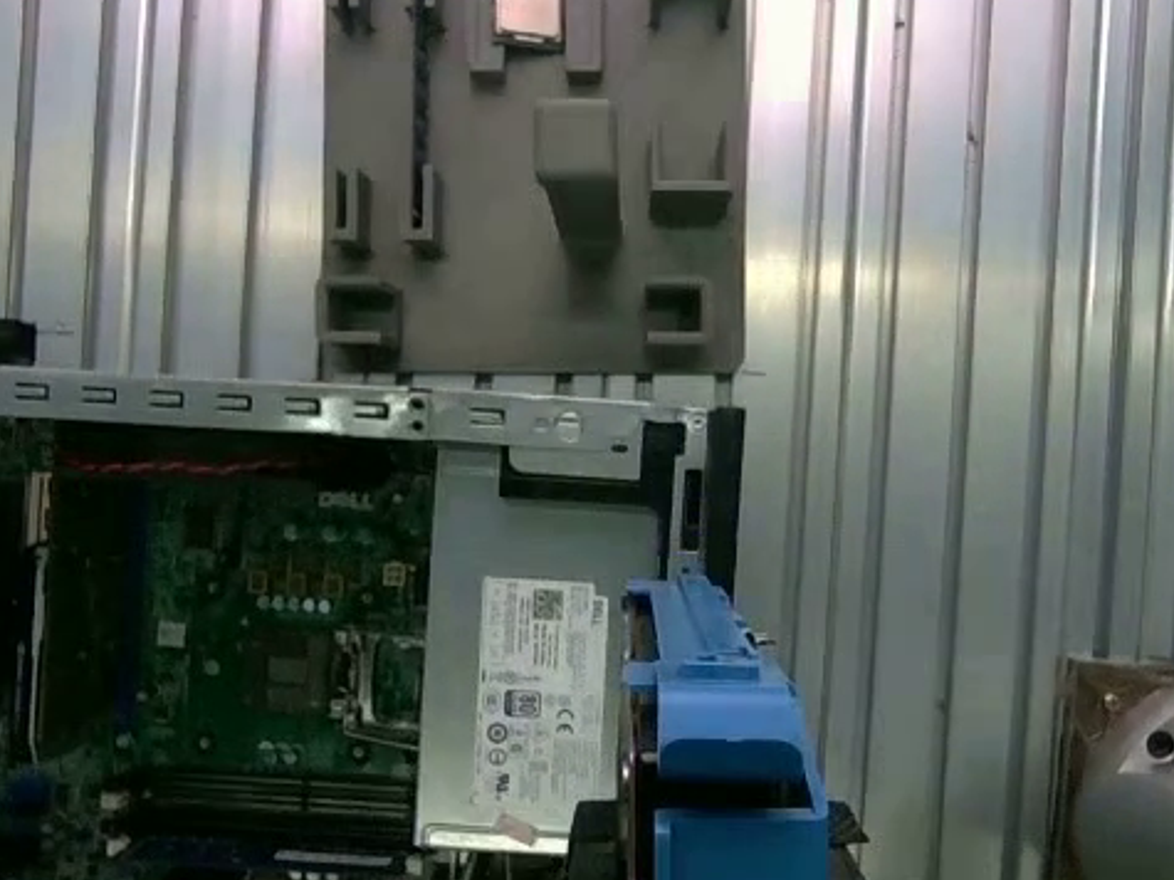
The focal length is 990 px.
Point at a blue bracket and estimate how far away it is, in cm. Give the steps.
Pixel: (737, 858)
Opposite edges: (656, 812), (826, 799)
Apparent size = sqrt((826 - 656)^2 + (812 - 799)^2) = 170 px
Actual size ≈ 2.1 cm
Depth = focal length * actual size / apparent size = 990 * 2.1 / 170 = 12.2 cm
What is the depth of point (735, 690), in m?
0.129
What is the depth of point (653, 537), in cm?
33.1
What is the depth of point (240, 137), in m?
0.491
